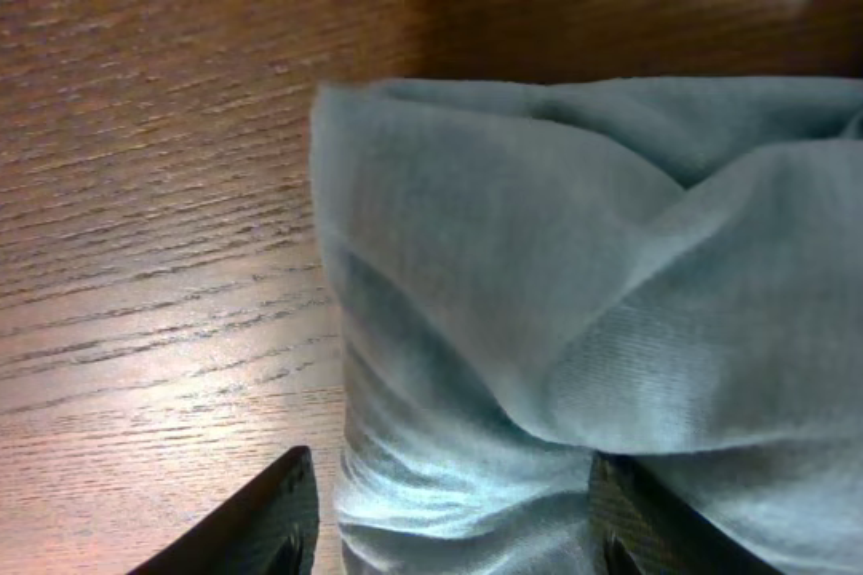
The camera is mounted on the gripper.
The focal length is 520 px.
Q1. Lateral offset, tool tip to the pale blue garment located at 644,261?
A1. right by 1.2 inches

